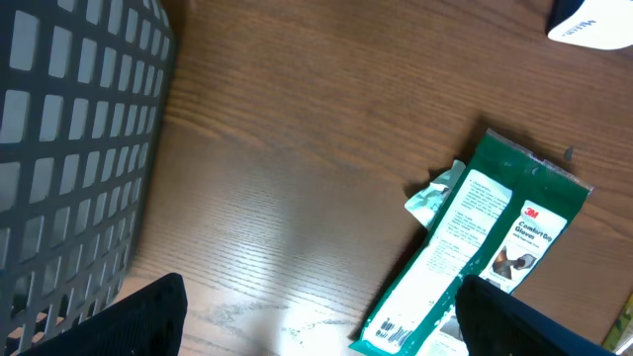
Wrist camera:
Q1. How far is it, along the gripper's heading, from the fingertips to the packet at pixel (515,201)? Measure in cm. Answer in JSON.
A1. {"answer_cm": 22.3}

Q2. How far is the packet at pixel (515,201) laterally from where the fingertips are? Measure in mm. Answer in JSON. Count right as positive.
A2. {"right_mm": 210}

